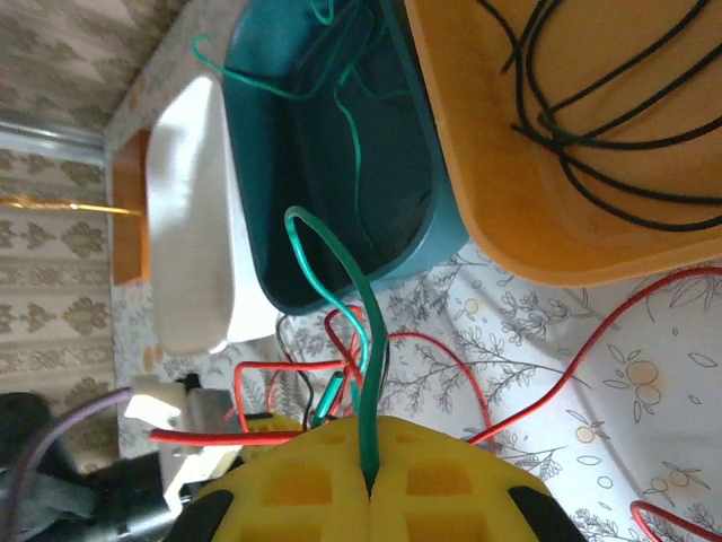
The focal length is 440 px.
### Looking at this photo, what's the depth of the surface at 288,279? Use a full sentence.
In camera coordinates, the surface at 288,279 has a depth of 0.314 metres.

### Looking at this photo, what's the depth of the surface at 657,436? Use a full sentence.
In camera coordinates, the surface at 657,436 has a depth of 0.198 metres.

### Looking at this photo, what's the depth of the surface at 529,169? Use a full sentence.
In camera coordinates, the surface at 529,169 has a depth of 0.235 metres.

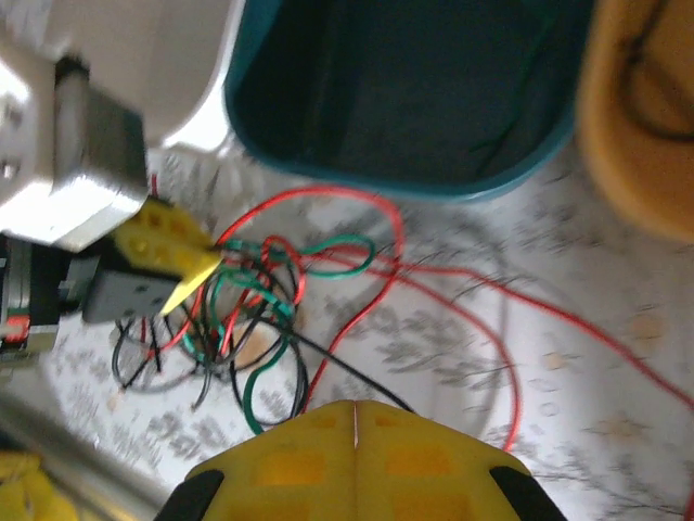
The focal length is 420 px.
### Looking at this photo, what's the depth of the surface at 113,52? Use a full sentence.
In camera coordinates, the surface at 113,52 has a depth of 0.305 metres.

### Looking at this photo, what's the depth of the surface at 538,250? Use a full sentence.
In camera coordinates, the surface at 538,250 has a depth of 0.207 metres.

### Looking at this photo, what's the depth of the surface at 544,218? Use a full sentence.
In camera coordinates, the surface at 544,218 has a depth of 0.207 metres.

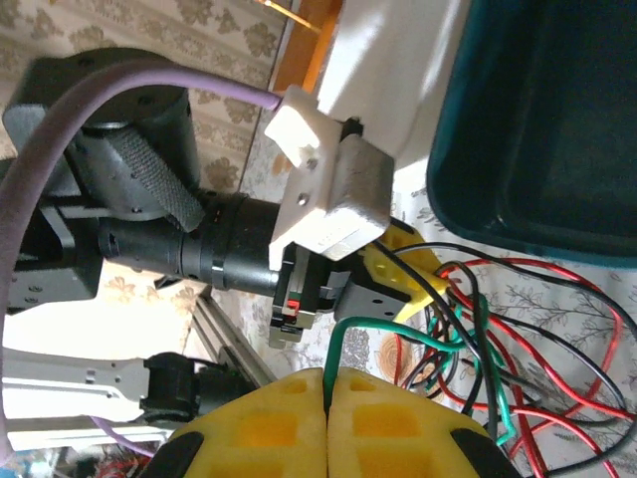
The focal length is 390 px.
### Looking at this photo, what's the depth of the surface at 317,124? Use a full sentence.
In camera coordinates, the surface at 317,124 has a depth of 0.164 metres.

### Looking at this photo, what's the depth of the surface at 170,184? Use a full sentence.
In camera coordinates, the surface at 170,184 has a depth of 0.177 metres.

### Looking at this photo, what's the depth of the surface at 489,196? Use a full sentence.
In camera coordinates, the surface at 489,196 has a depth of 0.275 metres.

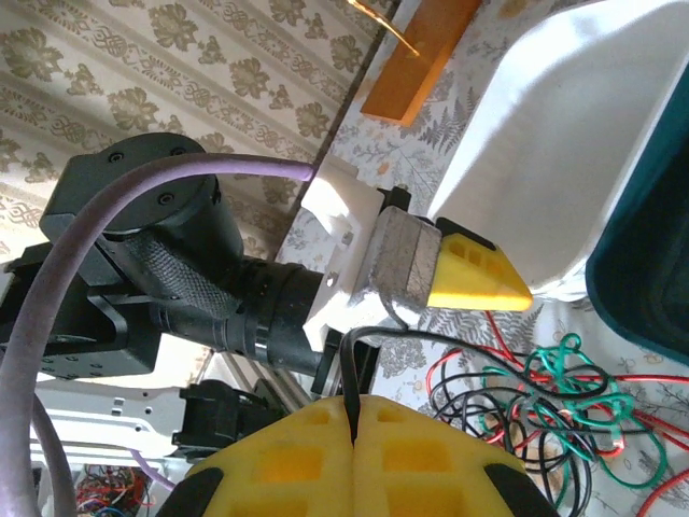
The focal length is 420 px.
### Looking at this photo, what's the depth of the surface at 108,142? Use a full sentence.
In camera coordinates, the surface at 108,142 has a depth of 0.633 metres.

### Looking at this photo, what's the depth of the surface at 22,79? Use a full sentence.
In camera coordinates, the surface at 22,79 has a depth of 0.563 metres.

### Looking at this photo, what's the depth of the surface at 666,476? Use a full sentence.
In camera coordinates, the surface at 666,476 has a depth of 0.251 metres.

